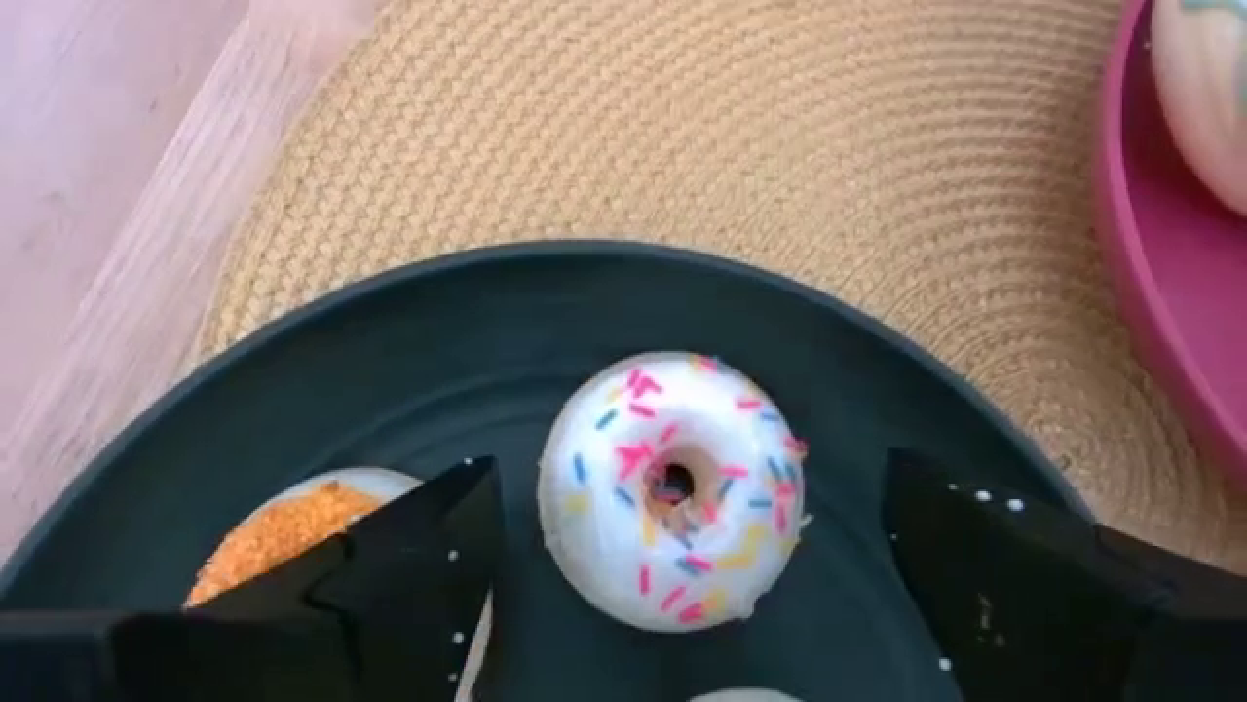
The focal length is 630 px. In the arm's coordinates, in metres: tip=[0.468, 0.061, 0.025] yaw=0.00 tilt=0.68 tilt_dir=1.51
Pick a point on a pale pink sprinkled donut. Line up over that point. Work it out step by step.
Pale pink sprinkled donut: at (671, 486)
Going straight down, the gripper lands at: (684, 471)
Offset right in the picture ≈ -0.002 m
Offset up in the picture ≈ -0.002 m
Picture right, in the arm's axes = (cos(yaw), sin(yaw)) = (cos(0.00), sin(0.00)) = (1.000, 0.000)
Picture up, in the arm's axes = (-sin(yaw), cos(yaw)) = (0.000, 1.000)
Move = offset right · picture right + offset up · picture up = -0.002 · (1.000, 0.000) + (-0.002) · (0.000, 1.000) = (-0.002, -0.002) m
New position = tip + move = (0.468, 0.061) + (-0.002, -0.002) = (0.466, 0.059) m
Distance to move = √((-0.002)² + (-0.002)²) = 0.003 m
Lined up already (within 0.02 m)? 0.003 < 0.02, so yes
